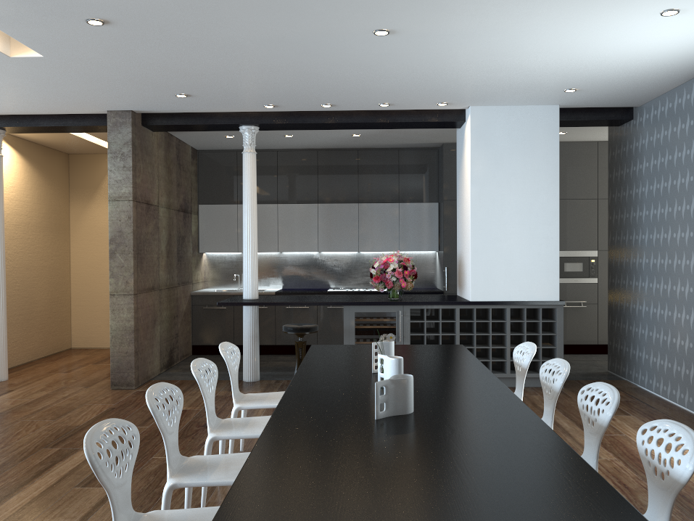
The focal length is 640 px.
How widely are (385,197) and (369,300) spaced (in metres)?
2.79

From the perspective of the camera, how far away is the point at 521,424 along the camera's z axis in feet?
8.99

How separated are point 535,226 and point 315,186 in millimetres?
3746

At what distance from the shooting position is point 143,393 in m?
6.71

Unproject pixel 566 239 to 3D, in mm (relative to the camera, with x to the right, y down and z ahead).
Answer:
(3070, -290, 9027)

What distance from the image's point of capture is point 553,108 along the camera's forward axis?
22.2ft

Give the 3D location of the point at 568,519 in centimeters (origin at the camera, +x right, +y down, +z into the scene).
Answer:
(61, 71, 176)

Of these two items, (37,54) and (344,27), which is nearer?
(344,27)

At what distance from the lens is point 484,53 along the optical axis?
16.3 ft

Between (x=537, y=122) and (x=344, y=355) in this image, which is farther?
(x=537, y=122)

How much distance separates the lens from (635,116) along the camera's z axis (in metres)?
6.98

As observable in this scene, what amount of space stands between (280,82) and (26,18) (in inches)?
86.2

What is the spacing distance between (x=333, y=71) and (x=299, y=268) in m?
4.82

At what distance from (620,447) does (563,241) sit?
4.66m

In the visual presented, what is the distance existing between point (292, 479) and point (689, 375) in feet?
16.4

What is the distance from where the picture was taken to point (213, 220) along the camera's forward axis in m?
9.57

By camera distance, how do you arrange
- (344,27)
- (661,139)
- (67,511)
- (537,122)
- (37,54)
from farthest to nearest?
(537,122) → (661,139) → (37,54) → (344,27) → (67,511)

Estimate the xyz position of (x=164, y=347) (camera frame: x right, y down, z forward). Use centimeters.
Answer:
(-226, 108, 796)

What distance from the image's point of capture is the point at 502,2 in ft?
13.0

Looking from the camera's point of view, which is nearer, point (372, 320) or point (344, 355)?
point (344, 355)

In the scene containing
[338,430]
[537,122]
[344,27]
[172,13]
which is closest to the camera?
[338,430]

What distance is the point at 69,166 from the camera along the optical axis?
9863mm

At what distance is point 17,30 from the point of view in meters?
4.39
